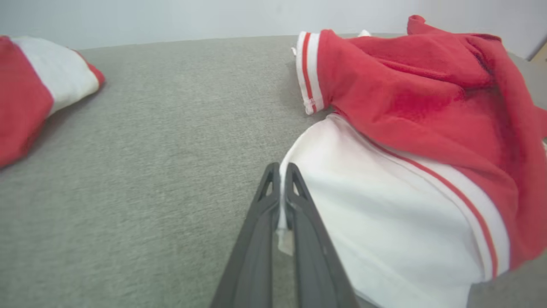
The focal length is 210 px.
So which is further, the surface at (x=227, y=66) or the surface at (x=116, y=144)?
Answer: surface at (x=227, y=66)
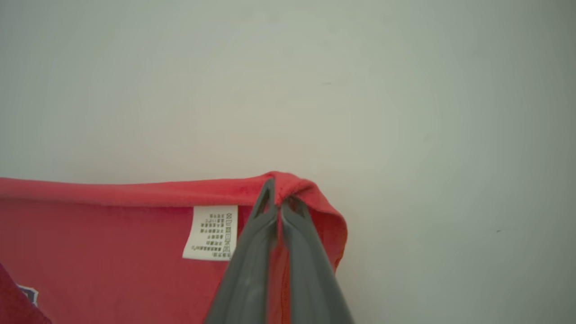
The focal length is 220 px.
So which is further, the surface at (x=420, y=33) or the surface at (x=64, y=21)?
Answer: surface at (x=64, y=21)
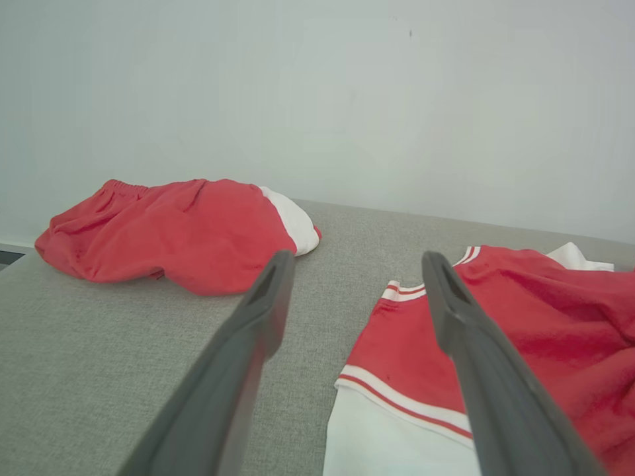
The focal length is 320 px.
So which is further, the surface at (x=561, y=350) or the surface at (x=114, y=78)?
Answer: surface at (x=114, y=78)
